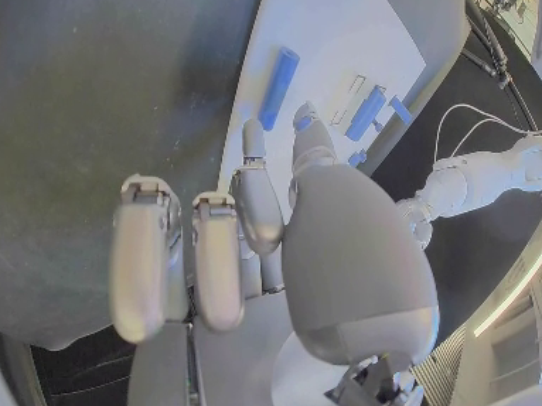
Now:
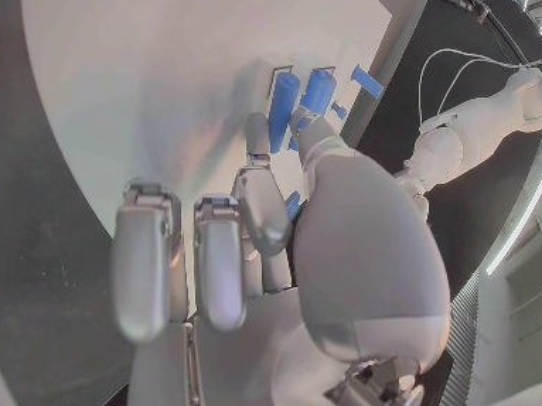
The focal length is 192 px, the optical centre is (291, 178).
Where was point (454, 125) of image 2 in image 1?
[463, 169]
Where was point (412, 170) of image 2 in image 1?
[422, 198]
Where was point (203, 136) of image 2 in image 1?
[308, 97]
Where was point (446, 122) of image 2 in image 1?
[456, 165]
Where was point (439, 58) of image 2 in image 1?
[458, 111]
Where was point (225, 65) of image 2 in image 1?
[336, 60]
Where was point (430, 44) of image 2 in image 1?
[453, 98]
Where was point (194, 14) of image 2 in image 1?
[336, 24]
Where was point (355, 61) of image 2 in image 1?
[395, 91]
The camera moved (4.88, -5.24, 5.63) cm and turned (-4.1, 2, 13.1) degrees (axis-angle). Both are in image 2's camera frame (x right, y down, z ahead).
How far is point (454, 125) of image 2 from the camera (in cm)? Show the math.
In image 1: (463, 169)
Lens distortion: too large to triangulate
Depth ≈ 29.7 cm
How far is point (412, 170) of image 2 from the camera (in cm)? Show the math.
In image 1: (422, 198)
Lens distortion: too large to triangulate
Depth ≈ 35.7 cm
